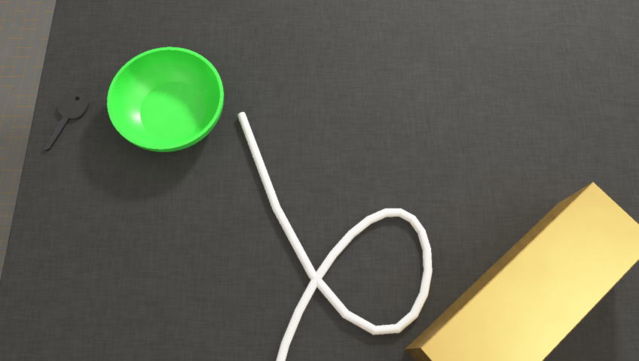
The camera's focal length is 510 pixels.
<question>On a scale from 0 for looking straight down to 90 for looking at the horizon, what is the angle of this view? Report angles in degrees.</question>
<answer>19</answer>
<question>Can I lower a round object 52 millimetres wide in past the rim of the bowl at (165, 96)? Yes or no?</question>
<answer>yes</answer>
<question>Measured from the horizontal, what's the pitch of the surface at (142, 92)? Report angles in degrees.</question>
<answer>35</answer>
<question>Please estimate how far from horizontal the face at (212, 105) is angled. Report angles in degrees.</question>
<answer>40</answer>
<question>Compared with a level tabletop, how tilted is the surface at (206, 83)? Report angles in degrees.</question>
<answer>45</answer>
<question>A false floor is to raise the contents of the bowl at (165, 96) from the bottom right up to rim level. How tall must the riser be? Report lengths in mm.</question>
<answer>25</answer>
